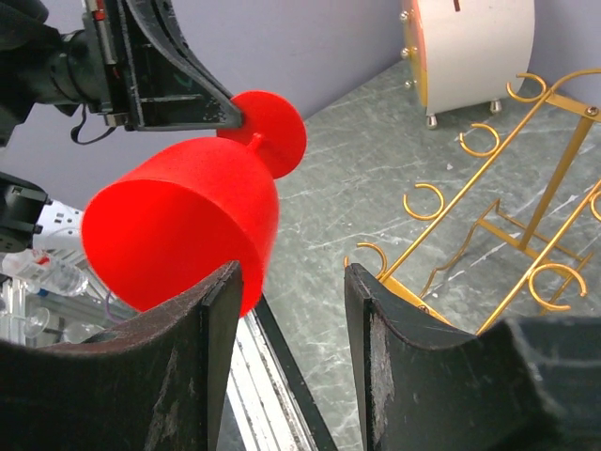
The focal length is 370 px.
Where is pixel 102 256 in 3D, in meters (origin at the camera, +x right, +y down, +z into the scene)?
(-0.093, 0.015, 0.166)

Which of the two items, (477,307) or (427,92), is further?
(427,92)

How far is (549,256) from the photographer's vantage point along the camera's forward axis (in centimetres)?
57.5

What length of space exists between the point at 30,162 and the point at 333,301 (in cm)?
63.3

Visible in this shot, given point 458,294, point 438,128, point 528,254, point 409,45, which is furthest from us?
point 438,128

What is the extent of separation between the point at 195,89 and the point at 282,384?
49.3cm

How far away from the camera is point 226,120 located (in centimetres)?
28.3

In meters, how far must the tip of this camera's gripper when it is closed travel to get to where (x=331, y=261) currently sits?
0.543

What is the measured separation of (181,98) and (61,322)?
810mm

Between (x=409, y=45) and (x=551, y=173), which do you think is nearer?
(x=551, y=173)

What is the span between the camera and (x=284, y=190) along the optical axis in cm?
80.5

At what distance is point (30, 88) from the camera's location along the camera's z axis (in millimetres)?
310

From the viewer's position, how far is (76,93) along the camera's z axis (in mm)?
299

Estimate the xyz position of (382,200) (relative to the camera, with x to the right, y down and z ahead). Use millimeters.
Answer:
(146, -43, 717)

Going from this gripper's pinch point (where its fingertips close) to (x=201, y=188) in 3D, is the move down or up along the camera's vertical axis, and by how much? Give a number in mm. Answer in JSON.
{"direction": "up", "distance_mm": 30}

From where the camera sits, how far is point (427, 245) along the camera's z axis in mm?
646

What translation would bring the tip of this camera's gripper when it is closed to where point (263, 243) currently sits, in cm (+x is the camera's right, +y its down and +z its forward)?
(-1.6, -0.8, 1.2)

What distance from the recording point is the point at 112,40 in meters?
0.259

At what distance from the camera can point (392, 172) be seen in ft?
2.437

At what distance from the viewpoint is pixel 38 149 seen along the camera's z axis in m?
0.691

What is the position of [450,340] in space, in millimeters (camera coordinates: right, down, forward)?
(27, 22, 69)

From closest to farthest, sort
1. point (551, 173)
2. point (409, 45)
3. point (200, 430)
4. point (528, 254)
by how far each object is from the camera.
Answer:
point (200, 430) → point (528, 254) → point (551, 173) → point (409, 45)

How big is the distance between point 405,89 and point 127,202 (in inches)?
31.89

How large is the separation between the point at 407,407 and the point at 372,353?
24 mm

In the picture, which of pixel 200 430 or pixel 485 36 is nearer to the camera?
pixel 200 430

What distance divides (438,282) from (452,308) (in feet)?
0.157

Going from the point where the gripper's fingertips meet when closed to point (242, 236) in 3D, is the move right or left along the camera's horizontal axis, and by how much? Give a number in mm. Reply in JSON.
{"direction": "left", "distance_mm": 23}
